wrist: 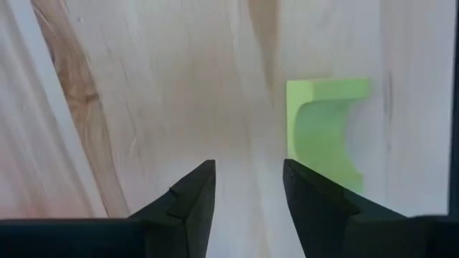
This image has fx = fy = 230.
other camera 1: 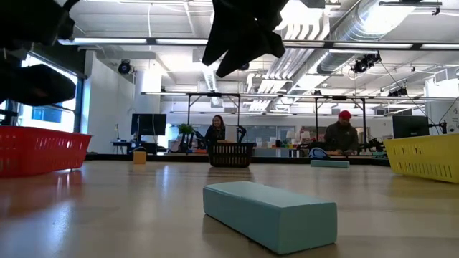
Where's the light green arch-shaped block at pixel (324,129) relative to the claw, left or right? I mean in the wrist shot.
right
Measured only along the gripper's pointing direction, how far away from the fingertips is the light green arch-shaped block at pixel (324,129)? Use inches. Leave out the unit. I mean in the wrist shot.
1.4
